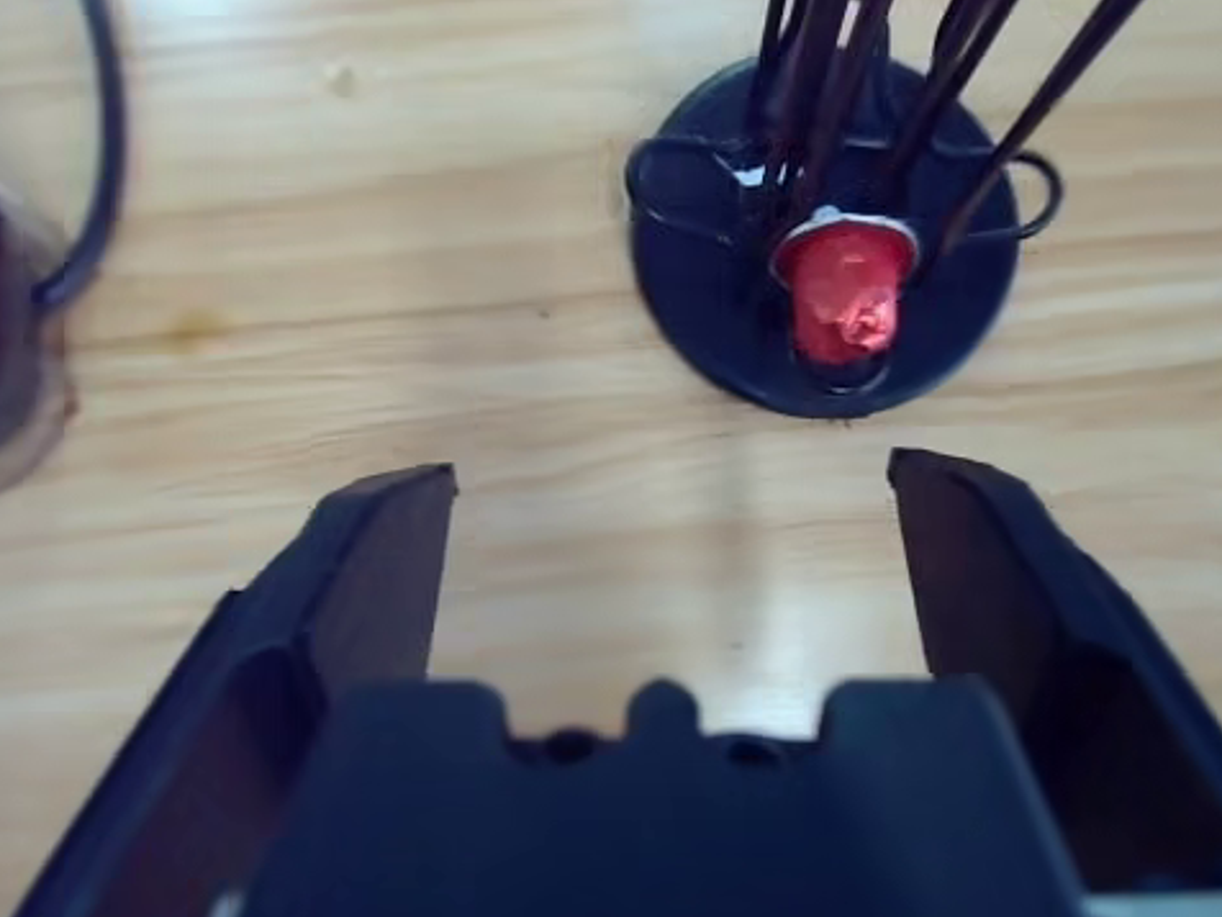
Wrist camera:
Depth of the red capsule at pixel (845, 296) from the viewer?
Maybe 18.1 centimetres.

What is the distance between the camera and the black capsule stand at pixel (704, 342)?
I'd estimate 21.7 centimetres.

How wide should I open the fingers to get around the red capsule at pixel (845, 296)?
About 3.1 centimetres, judging by the image.

